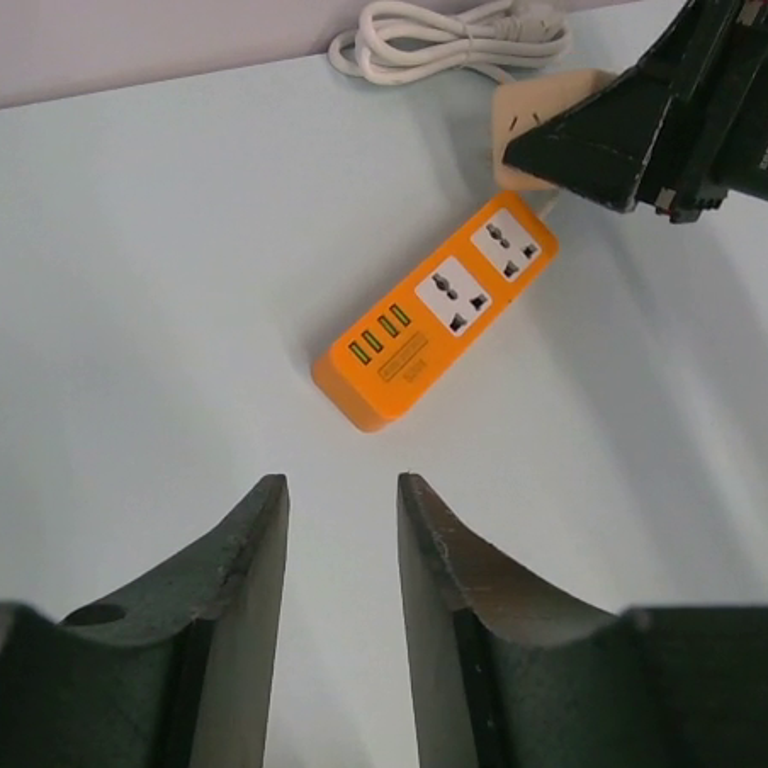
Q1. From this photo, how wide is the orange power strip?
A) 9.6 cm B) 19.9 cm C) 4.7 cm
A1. C) 4.7 cm

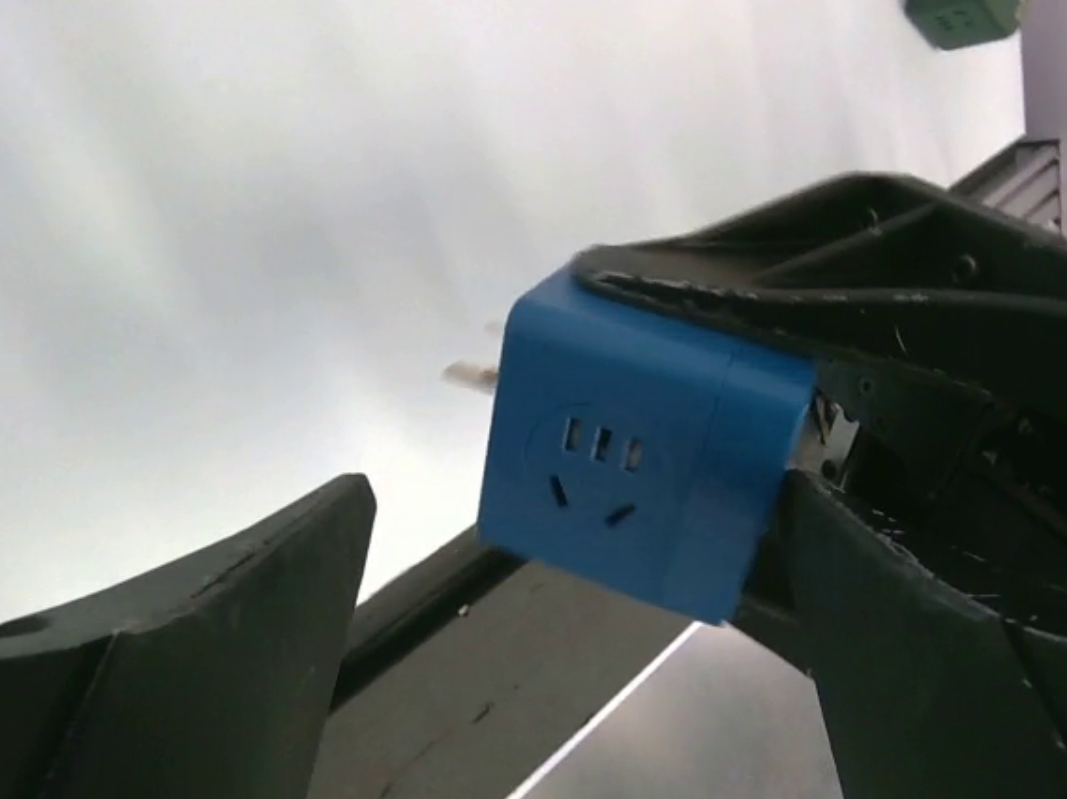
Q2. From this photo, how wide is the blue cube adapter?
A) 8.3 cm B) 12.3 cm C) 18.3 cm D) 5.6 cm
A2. D) 5.6 cm

